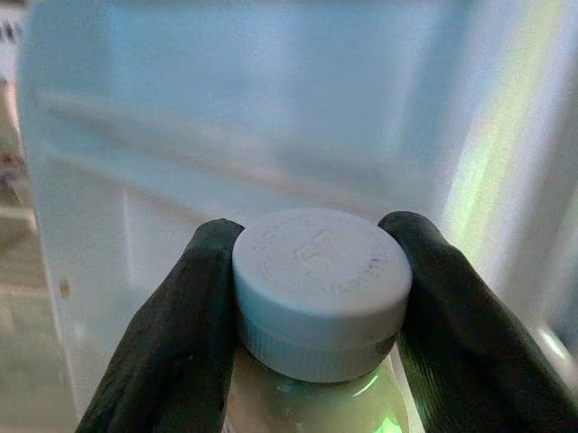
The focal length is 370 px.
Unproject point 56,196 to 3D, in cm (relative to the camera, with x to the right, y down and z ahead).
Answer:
(-20.4, -1.5, 31.8)

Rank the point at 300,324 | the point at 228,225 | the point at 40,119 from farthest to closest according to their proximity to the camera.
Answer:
the point at 40,119 > the point at 228,225 > the point at 300,324

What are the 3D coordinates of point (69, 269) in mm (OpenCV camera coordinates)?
(-210, 53, 348)

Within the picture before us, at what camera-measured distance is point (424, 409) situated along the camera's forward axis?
2.61 inches

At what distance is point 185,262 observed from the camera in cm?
7.1

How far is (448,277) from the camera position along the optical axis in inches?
2.56

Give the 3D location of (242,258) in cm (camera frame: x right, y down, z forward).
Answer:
(-0.9, 0.9, 7.3)

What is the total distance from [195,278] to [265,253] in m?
0.015

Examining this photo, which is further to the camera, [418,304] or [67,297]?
[67,297]

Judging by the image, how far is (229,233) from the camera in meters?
0.084

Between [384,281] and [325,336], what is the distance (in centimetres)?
1.5

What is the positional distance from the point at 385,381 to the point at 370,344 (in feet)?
0.052

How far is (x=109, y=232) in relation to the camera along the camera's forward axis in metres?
0.361

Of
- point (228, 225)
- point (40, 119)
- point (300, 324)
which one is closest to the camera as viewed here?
point (300, 324)

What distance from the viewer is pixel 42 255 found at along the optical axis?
33.1 cm

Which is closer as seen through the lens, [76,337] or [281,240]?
[281,240]

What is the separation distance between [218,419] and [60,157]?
31.5 centimetres

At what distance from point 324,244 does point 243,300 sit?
0.070 feet

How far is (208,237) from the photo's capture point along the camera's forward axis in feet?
0.263

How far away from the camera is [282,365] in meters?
0.070

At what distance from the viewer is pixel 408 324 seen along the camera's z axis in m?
0.072

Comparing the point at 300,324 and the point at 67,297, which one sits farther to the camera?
the point at 67,297

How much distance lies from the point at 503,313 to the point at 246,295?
4.5 cm
